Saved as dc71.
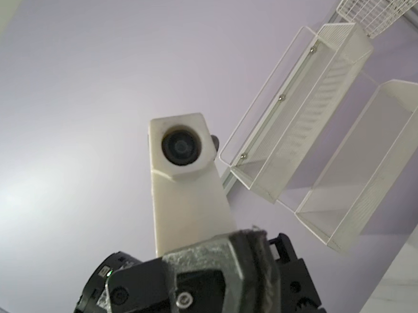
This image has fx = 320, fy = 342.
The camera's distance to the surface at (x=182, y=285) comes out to 5.6 inches.
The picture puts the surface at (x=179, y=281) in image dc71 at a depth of 5.6 inches.
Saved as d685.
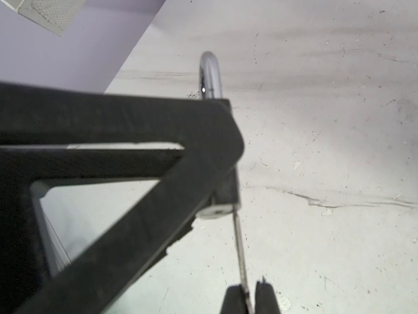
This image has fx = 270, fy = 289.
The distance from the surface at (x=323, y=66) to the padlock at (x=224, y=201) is 11.2 inches.
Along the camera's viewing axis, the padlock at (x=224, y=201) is 2.9 inches out.
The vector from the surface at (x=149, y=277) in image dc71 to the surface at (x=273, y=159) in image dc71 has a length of 16.9 inches.
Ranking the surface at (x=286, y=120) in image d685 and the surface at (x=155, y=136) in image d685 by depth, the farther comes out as the surface at (x=286, y=120) in image d685.
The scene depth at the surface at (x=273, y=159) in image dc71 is 22.1 inches.
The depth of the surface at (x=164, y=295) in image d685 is 13.4 inches.
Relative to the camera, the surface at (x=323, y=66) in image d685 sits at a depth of 11.8 inches.
